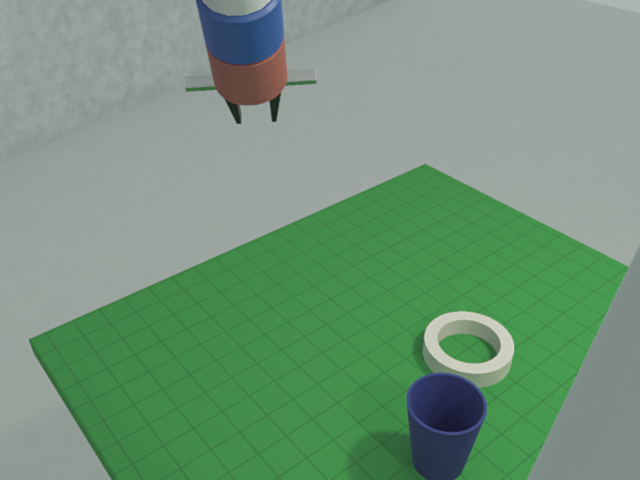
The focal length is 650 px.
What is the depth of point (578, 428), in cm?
20.8
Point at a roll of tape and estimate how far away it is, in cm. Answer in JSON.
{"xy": [475, 328], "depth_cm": 82.7}
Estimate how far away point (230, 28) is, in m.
0.50
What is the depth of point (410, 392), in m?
0.64
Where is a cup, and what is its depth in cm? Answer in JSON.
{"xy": [445, 413], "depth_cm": 68.2}
